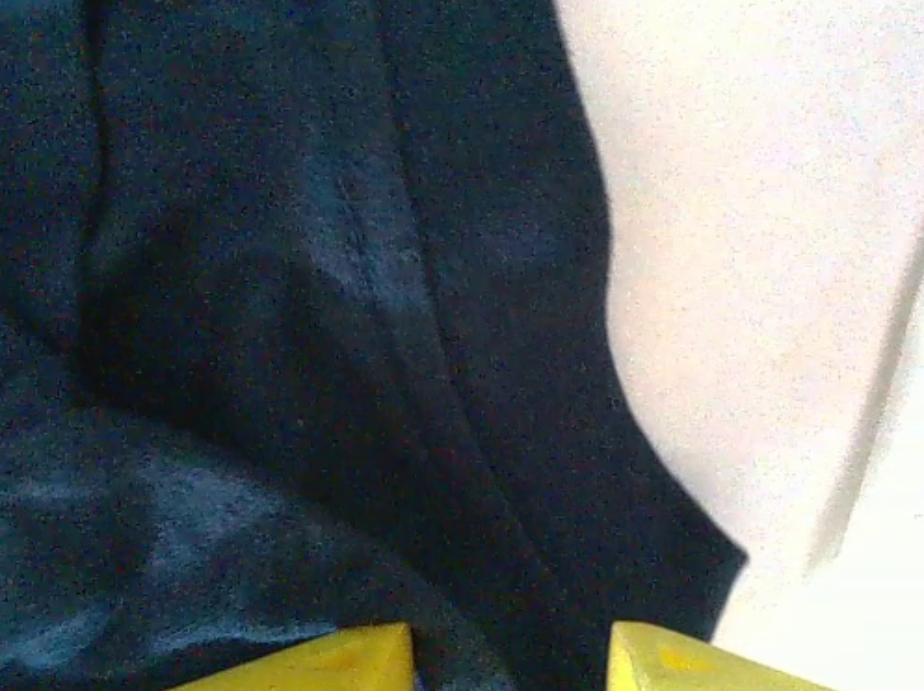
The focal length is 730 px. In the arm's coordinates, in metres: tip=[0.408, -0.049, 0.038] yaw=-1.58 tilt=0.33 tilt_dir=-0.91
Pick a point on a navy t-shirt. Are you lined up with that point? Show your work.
Navy t-shirt: pixel (285, 322)
Spot straight below the gripper: (493, 610)
Gap right in the picture ≈ -0.025 m
Gap up in the picture ≈ 0.043 m
Picture right, in the arm's axes = (cos(yaw), sin(yaw)) = (cos(-1.58), sin(-1.58)) = (-0.009, -1.000)
Picture up, in the arm's axes = (-sin(yaw), cos(yaw)) = (1.000, -0.009)
Move = gap right * picture right + gap up * picture up = -0.025 * (-0.009, -1.000) + 0.043 * (1.000, -0.009) = (0.043, 0.025) m
New position = tip + move = (0.408, -0.049) + (0.043, 0.025) = (0.451, -0.024) m
Distance to move = sqrt(0.043^2 + 0.025^2) = 0.050 m
Lined up (within 0.02 m)? 0.050 >= 0.02, so no
